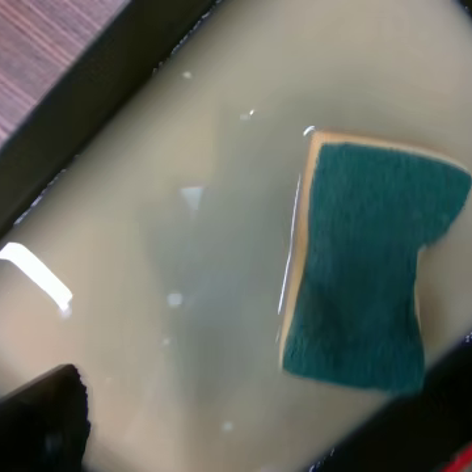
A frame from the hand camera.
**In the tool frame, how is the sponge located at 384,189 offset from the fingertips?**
right: 3.5 centimeters, up: 2.3 centimeters, forward: 6.7 centimeters

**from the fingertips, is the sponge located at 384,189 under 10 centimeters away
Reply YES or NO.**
YES

